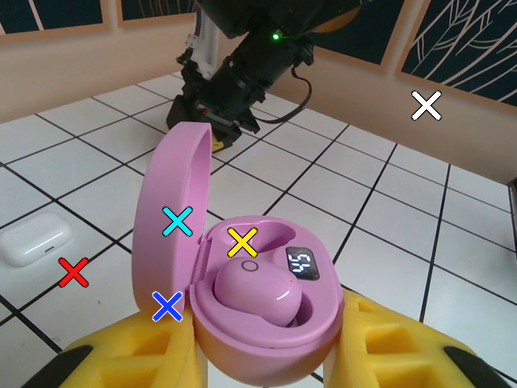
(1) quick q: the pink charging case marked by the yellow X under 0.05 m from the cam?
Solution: no
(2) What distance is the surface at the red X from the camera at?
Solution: 0.297 m
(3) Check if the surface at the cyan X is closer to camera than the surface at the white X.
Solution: yes
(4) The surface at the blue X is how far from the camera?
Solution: 0.066 m
